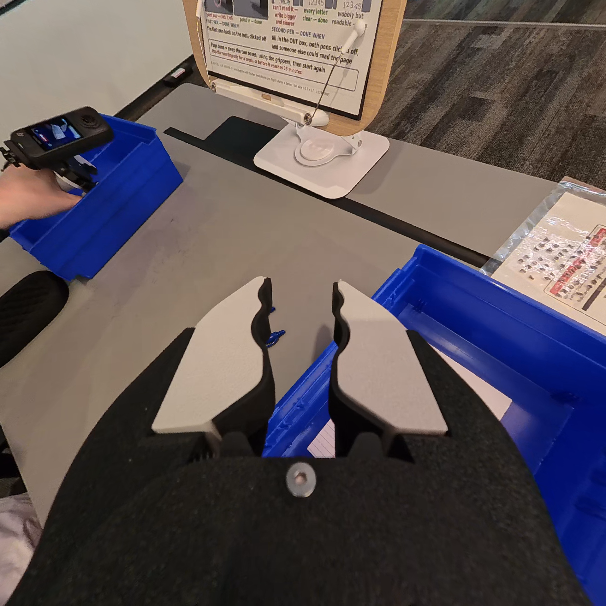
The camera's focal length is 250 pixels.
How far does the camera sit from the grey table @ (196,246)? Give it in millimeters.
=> 449 mm, roughly.
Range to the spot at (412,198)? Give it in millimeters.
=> 397 mm.
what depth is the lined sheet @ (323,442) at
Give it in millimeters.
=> The camera is 279 mm from the lined sheet @ (323,442).
